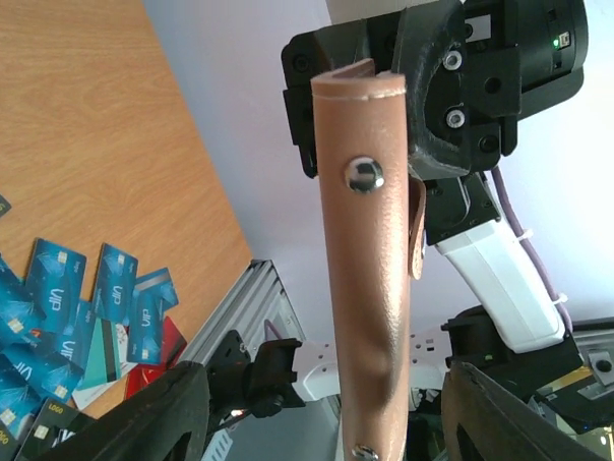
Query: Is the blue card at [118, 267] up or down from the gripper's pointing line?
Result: down
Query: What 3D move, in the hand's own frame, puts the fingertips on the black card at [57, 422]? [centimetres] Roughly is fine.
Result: left by 24 / down by 23 / forward by 17
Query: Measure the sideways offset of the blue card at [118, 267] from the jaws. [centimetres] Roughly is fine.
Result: left by 24
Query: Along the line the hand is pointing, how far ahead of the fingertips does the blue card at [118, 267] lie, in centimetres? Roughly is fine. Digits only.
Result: 33
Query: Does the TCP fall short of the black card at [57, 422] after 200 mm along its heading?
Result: No.
